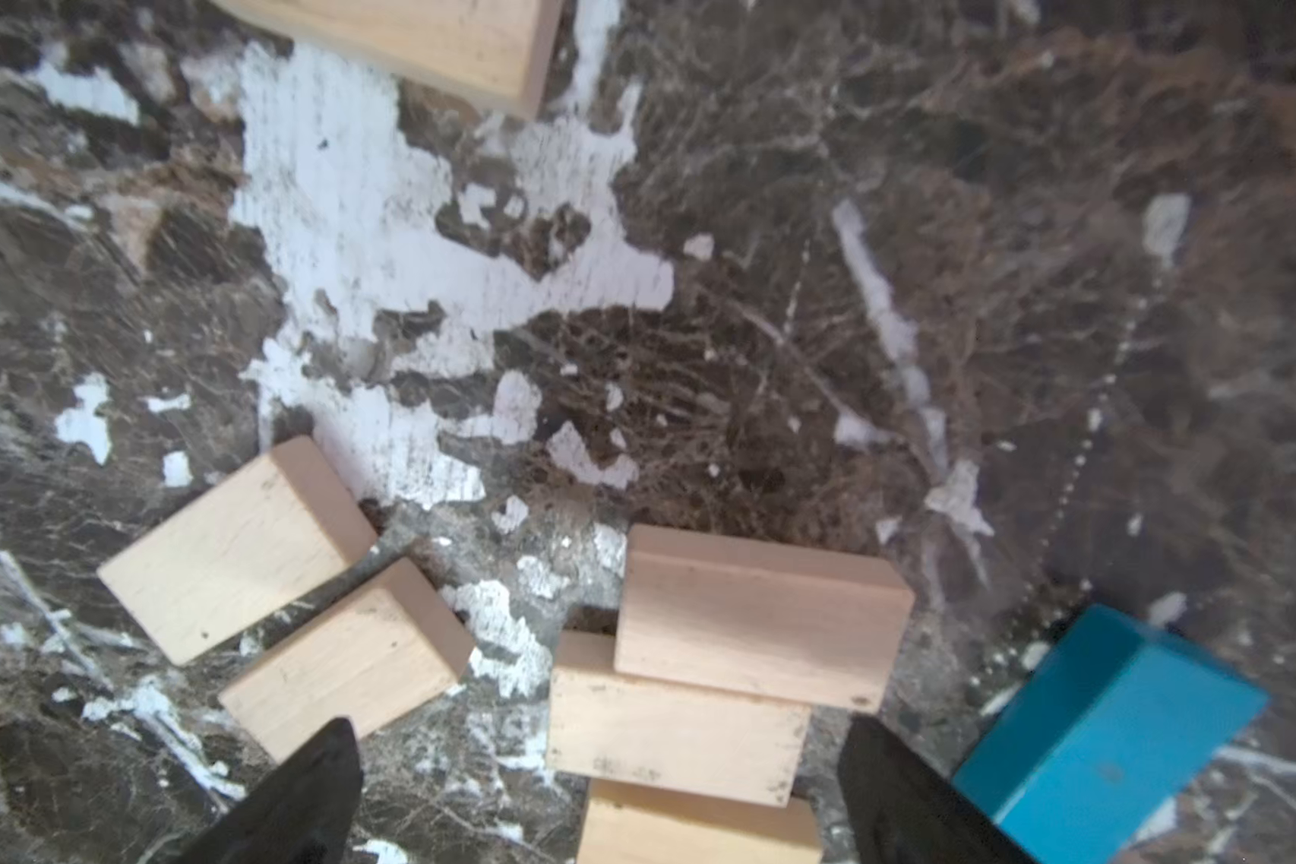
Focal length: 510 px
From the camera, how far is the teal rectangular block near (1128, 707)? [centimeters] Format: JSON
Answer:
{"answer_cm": 10.7}
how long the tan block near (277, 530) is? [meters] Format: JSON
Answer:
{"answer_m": 0.061}
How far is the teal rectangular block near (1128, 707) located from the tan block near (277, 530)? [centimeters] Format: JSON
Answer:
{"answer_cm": 18.6}
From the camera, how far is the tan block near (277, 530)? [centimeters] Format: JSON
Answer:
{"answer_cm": 11.5}
